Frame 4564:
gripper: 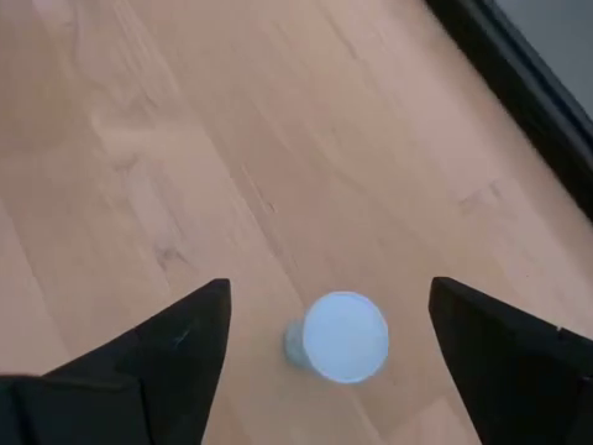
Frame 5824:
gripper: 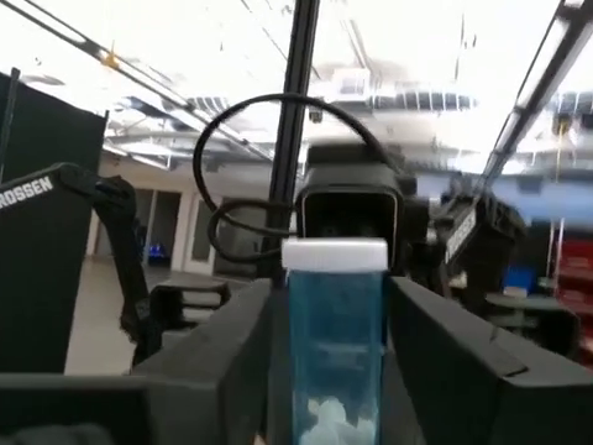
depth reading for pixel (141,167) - 5337 millimeters
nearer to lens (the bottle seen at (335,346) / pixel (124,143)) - the bottle seen at (335,346)
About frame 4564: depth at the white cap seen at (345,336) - 106 millimeters
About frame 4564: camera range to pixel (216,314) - 91 millimeters
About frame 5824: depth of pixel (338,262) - 96 millimeters
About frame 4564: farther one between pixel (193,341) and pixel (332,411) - pixel (332,411)
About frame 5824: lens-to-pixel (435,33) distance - 2802 millimeters
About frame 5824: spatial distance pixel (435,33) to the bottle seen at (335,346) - 3177 millimeters
